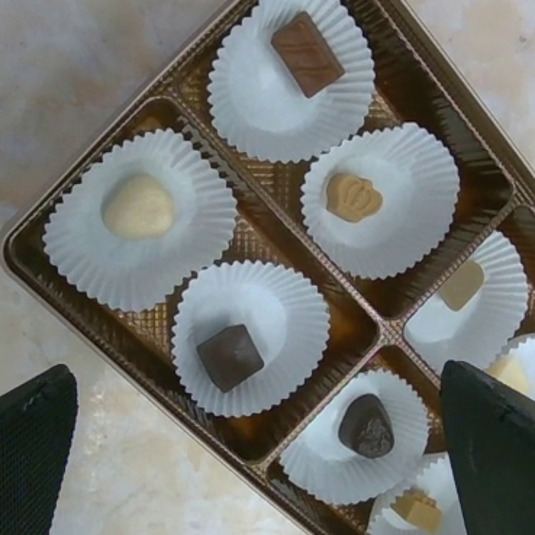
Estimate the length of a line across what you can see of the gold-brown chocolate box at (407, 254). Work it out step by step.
Actual size: about 20.1 cm
Edges: (213, 452), (513, 148)
Apparent size = sqrt((513 - 213)^2 + (452 - 148)^2) = 427 px
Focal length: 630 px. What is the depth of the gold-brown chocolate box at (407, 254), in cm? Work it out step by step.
Depth = focal length * actual size / apparent size = 630 * 20.1 / 427 = 29.7 cm
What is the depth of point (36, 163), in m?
0.295
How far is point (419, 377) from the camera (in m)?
0.336
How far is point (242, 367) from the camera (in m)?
0.320
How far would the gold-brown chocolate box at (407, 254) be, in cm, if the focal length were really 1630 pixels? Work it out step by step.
Depth = focal length * actual size / apparent size = 1630 * 20.1 / 427 = 76.7 cm
